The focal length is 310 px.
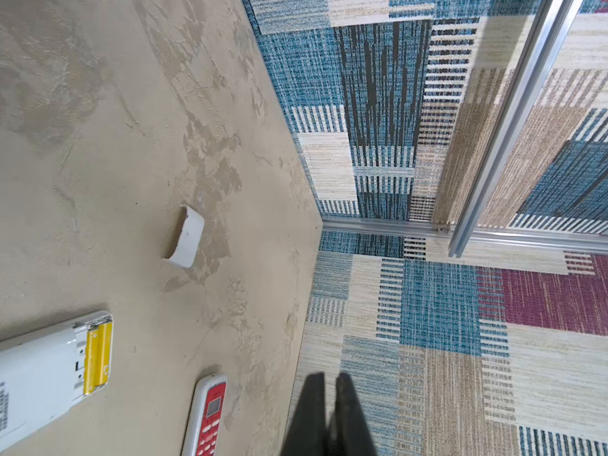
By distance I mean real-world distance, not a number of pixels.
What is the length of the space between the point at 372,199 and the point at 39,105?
72.2cm

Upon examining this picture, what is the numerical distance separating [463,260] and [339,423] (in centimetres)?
86.9

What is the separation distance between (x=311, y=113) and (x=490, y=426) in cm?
73.9

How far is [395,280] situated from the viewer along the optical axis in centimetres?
84.8

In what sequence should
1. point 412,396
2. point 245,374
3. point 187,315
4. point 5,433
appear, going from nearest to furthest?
1. point 5,433
2. point 187,315
3. point 245,374
4. point 412,396

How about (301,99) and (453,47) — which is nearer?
(453,47)

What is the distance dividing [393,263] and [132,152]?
2.431ft

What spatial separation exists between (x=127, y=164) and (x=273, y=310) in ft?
1.29

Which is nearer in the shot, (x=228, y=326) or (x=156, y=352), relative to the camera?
(x=156, y=352)

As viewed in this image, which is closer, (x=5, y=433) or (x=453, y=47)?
(x=5, y=433)

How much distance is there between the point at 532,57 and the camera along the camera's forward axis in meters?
0.35

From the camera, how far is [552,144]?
0.52m

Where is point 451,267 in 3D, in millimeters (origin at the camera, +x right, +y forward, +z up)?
(407, 824, -101)

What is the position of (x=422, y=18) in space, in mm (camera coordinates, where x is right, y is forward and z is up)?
(166, 406, 274)

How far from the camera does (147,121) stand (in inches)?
10.81

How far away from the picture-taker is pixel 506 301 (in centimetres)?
75.5

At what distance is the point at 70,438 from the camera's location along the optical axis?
241 mm

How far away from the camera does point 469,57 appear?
0.43m

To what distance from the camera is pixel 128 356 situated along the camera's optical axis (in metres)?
0.28

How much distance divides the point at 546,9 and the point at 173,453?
0.60 m

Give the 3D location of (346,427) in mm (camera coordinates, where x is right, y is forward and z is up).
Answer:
(10, 71, -42)

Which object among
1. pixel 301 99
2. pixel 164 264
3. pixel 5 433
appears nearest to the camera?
pixel 5 433

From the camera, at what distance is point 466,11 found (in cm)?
38.4
